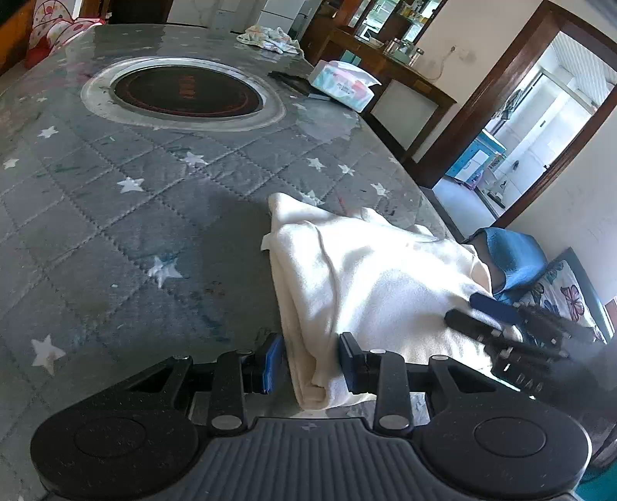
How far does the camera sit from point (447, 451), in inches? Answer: around 1.8 inches
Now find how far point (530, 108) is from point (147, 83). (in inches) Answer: around 162.8 inches
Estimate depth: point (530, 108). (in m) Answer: around 2.397 metres
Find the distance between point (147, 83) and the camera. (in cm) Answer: around 29.9 centimetres
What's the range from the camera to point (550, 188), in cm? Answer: around 119.4 centimetres
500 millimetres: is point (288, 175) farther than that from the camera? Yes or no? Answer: no
